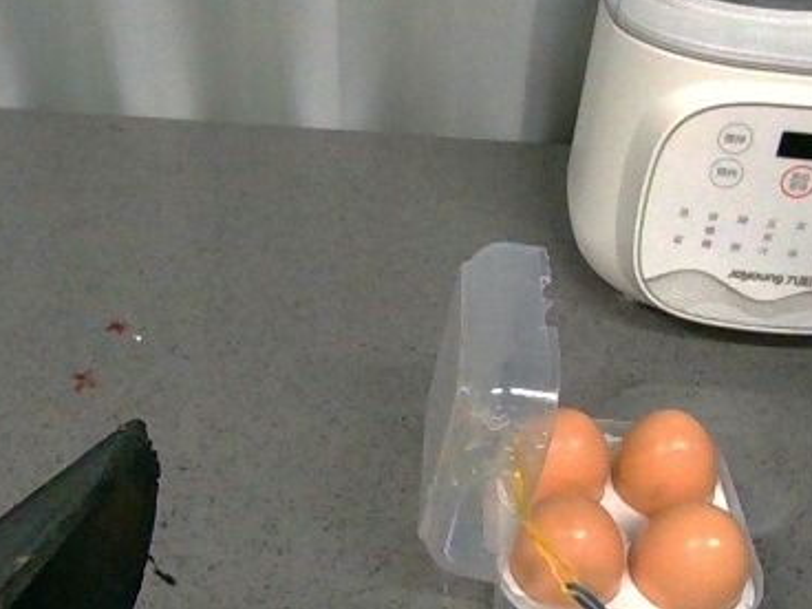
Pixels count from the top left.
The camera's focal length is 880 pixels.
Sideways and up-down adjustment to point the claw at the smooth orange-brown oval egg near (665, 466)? right: 8.2 centimeters, down: 17.3 centimeters
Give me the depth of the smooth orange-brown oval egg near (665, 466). approx. 34.9 centimeters
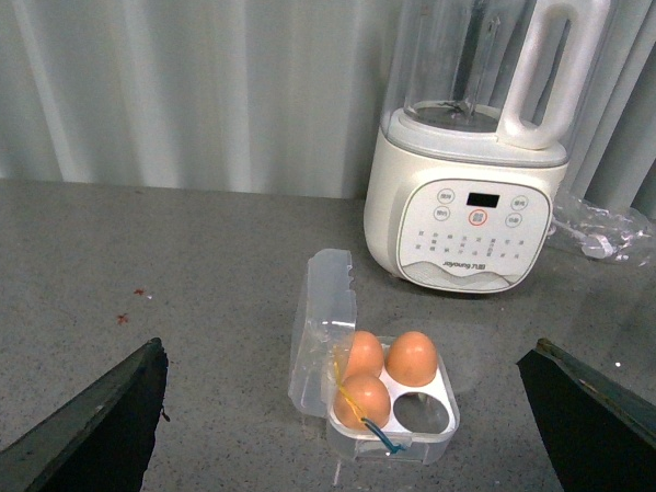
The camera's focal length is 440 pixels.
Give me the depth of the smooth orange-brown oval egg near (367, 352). approx. 35.0 centimeters
